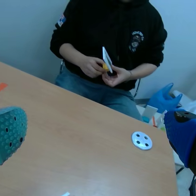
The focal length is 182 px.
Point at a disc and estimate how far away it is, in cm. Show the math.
Position in the image: (142, 140)
Opposite edges: (132, 134), (151, 147)
Apparent size = √((151 − 132)² + (147 − 134)²) = 23 px
True size ≈ 7.6 cm
Depth = focal length × true size ÷ apparent size = 182 × 7.6 ÷ 23 = 60.1 cm
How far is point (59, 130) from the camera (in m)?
0.507
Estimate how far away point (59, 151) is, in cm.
46.0
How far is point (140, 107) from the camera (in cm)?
167.1
